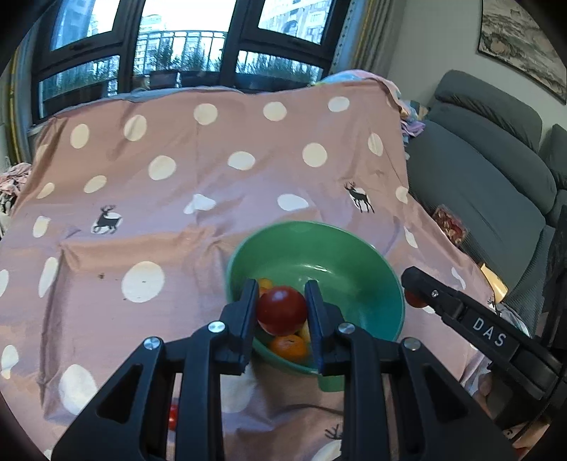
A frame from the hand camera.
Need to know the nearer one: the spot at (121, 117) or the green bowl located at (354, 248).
The green bowl located at (354, 248) sits closer.
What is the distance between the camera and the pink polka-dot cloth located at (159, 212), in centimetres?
About 35.9 centimetres.
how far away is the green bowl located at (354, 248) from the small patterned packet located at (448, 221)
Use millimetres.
~420 millimetres
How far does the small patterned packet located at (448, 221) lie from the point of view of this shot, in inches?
Looks like 19.3 inches.
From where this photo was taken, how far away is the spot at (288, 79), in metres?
1.172 metres.
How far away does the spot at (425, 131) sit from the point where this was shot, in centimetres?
Roughly 65.1 centimetres from the viewpoint.
